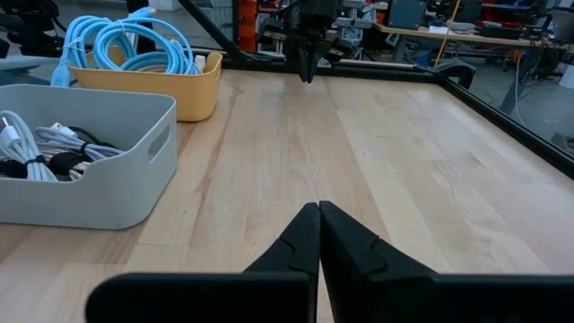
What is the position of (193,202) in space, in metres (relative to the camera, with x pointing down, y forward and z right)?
(0.036, 0.268, -0.088)

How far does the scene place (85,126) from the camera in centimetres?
31.4

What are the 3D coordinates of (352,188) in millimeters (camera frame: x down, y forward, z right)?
(28, 319, 70)

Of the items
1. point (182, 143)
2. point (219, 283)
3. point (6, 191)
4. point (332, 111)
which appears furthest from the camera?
point (332, 111)

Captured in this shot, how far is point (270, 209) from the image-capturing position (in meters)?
0.275

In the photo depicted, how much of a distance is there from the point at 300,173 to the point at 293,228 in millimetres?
249

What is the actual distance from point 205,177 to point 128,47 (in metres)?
0.312

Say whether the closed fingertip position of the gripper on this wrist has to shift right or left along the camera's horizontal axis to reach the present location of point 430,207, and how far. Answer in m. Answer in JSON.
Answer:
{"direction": "right", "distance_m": 0.142}

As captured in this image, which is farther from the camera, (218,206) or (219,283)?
(218,206)

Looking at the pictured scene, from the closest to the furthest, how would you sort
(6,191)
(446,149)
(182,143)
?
(6,191) < (182,143) < (446,149)

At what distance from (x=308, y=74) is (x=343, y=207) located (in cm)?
31.6

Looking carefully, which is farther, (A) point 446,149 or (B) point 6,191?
(A) point 446,149

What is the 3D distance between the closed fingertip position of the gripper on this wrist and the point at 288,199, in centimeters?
18.2

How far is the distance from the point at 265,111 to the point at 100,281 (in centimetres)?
31.3

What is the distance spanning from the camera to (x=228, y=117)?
16.27 inches

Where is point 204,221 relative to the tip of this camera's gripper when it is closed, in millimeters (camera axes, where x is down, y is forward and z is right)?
(32, 143, -84)

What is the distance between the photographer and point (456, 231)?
284 millimetres

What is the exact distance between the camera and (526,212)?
0.325 m

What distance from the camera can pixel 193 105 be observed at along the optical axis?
1.293ft

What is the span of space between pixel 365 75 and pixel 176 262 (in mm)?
596

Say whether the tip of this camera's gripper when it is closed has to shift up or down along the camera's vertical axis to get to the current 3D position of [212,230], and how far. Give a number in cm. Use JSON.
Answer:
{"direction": "down", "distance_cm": 3.8}

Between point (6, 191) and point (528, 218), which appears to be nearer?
point (6, 191)

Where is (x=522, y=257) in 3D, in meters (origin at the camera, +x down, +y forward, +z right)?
(0.088, 0.267, 0.219)

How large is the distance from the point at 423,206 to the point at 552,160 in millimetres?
273

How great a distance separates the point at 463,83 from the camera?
750 millimetres

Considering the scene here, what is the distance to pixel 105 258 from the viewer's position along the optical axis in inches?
8.24

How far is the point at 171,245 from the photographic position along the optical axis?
0.743 ft
